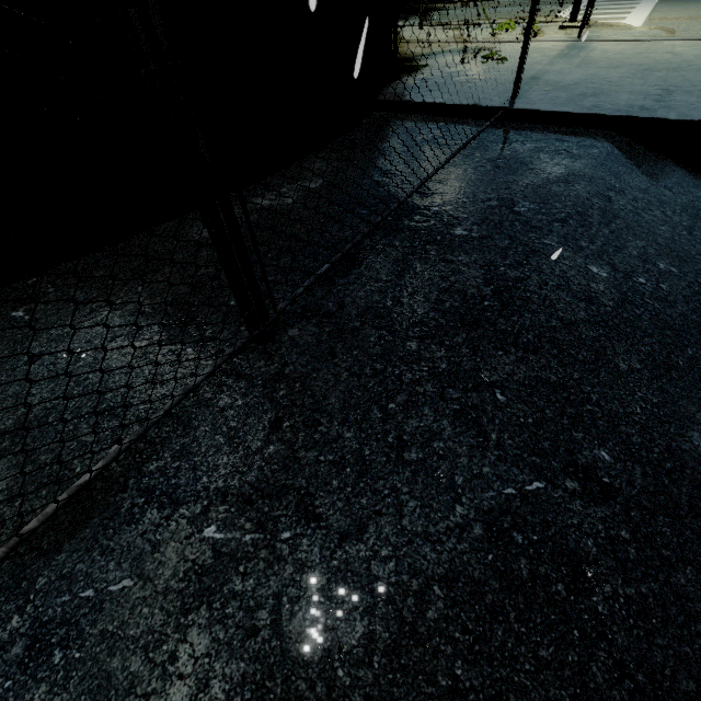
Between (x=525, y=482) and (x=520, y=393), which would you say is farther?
(x=520, y=393)

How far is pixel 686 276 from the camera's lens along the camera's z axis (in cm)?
265

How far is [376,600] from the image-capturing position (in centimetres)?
120

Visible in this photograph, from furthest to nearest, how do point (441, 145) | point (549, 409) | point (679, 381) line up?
point (441, 145)
point (679, 381)
point (549, 409)

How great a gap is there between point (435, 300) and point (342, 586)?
163cm

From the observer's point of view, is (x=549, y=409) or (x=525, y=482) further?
(x=549, y=409)

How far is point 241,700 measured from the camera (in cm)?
106

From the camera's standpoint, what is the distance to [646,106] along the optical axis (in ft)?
13.3

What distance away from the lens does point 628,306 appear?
2324 mm

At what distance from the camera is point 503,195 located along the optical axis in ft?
10.3

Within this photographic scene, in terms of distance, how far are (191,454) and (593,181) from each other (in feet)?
13.0

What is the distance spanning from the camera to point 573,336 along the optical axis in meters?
2.07

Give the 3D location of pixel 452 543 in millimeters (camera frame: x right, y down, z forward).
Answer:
(386, 729, 1321)

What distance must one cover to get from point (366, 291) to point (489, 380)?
991 mm

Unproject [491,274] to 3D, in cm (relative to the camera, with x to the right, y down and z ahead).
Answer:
(96, -52, 238)

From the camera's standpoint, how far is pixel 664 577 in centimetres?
133

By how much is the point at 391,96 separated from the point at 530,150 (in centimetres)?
256

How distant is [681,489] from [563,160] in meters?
3.31

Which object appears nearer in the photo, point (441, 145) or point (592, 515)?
point (592, 515)

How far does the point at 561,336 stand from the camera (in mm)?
2049

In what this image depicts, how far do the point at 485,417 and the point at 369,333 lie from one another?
2.61ft

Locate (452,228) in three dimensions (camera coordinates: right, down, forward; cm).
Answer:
(83, -99, 283)

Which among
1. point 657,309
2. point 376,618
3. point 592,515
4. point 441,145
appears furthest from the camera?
point 441,145
